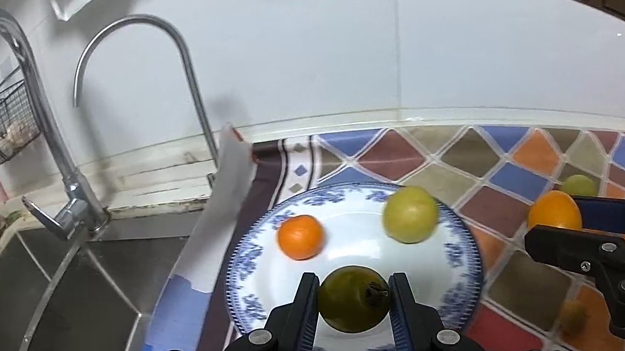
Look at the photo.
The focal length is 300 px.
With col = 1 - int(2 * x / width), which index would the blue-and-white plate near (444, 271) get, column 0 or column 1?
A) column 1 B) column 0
B)

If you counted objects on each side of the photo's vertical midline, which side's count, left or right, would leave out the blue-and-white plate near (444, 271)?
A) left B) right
A)

